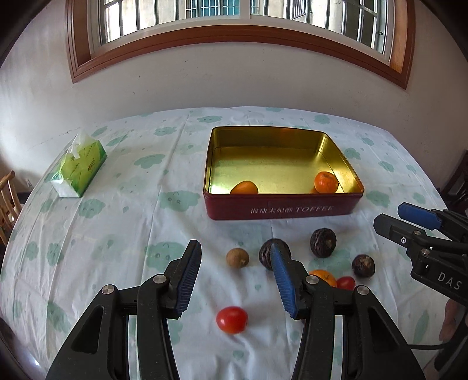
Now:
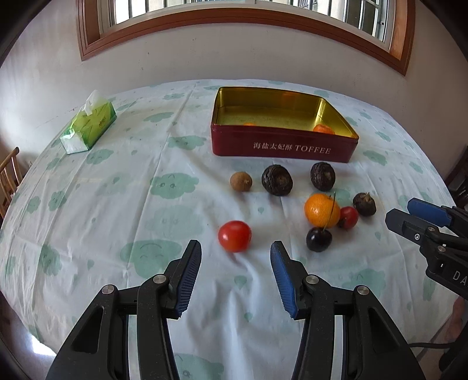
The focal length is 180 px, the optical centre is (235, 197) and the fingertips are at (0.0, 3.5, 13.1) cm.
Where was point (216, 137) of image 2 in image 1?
[209, 204]
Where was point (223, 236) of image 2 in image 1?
[220, 321]
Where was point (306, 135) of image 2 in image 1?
[307, 198]
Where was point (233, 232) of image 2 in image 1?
[230, 317]
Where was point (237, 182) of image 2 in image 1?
[233, 261]
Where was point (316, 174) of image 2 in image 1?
[316, 244]
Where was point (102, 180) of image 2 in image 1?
[97, 241]
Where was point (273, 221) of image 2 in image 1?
[270, 298]
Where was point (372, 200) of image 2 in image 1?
[372, 263]
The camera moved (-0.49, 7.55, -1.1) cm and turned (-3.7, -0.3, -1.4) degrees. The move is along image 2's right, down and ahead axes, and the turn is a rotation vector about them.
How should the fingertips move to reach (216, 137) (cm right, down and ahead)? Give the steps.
Same point in image 1: (209, 204)
Lens distortion: small
Corrected for the turn = (209, 204) rotated by (3.7, 0.3, 1.4) degrees = (210, 192)
Disparity in y = 192 - 137 = 55 px
Pixels from centre = 192 - 197 = -5 px
Depth = (focal length * move down - pixels from centre * move ahead) / disparity = (180 * 7.55 - (-5) * (-1.1)) / 55 = (1359 - 5.5) / 55 = 1353.5 / 55 = 24.6 cm
Right of the camera ≈ -2.7 cm
Down from the camera ≈ -8.5 cm
From the fingertips = (right, down, depth) - fingertips = (-2.7, -8.5, 24.6) - (0.0, 3.5, 13.1) = (-2.7, -12.0, 11.5) cm
If I closed now, would that point be between the fingertips? no
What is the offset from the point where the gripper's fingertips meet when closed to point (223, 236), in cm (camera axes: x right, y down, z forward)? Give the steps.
Same point in image 1: (220, 321)
Lens distortion: too large to triangulate
Estimated depth ≈ 15.9 cm
Right of the camera = (x - centre x) * depth / focal length = (223 - 235) * 15.9 / 180 = -1.1 cm
Down from the camera = (y - centre y) * depth / focal length = (236 - 197) * 15.9 / 180 = 3.4 cm
From the fingertips = (right, down, depth) - fingertips = (-1.1, 3.4, 15.9) - (0.0, 3.5, 13.1) = (-1.1, -0.1, 2.8) cm
If I closed now, would that point be between the fingertips? no
